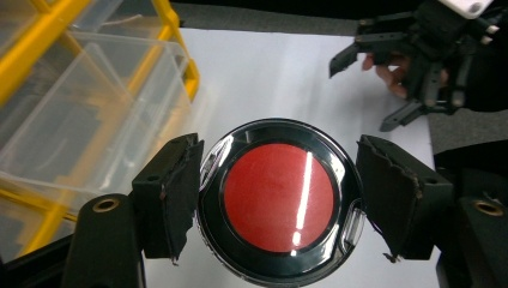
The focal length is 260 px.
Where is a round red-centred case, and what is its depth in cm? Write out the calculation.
Location: (280, 217)
Edge pixels: (199, 202), (361, 202)
Size in the image = 361 - 199 = 162 px
Physical size ~ 5.1 cm
Distance = focal length * physical size / size in the image = 260 * 5.1 / 162 = 8.2 cm
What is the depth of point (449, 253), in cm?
6.3
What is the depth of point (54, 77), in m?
0.207
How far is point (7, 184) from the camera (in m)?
0.177
